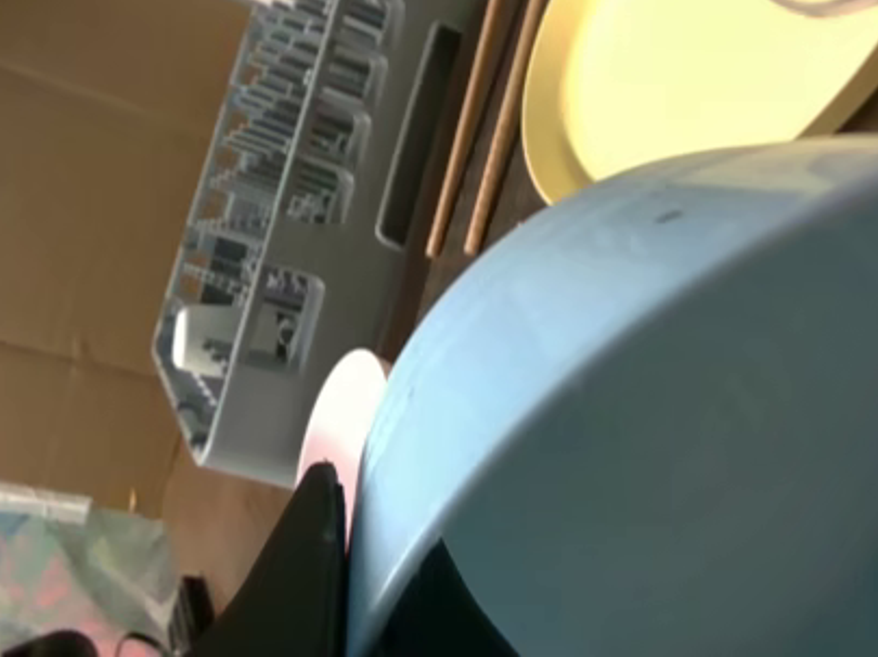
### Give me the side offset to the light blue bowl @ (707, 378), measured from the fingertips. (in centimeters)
right 6 cm

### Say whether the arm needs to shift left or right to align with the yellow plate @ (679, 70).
right

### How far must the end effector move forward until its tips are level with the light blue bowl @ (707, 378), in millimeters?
24 mm

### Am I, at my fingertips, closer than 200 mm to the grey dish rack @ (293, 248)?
no

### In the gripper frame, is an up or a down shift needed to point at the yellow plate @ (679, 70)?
up

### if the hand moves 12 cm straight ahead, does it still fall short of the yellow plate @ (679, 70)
yes

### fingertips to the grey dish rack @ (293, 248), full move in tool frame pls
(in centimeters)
left 4 cm, down 10 cm, forward 33 cm

